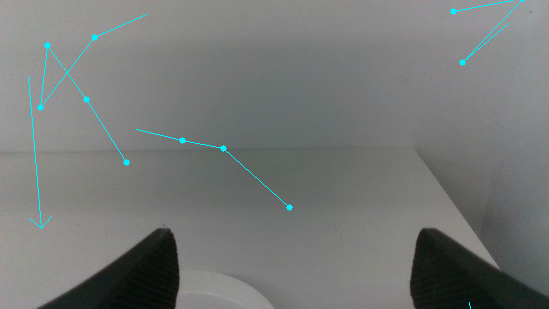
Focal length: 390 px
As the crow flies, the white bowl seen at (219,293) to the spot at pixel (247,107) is 0.345 m.
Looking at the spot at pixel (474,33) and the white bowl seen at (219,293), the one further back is the spot at pixel (474,33).
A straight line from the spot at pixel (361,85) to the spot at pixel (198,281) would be 0.397 m long.
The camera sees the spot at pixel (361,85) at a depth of 0.618 m.
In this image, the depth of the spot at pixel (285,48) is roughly 0.596 m.
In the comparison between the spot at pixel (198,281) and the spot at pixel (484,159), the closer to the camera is the spot at pixel (198,281).
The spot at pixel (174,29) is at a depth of 0.587 m.
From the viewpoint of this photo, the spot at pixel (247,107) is 0.638 m away.
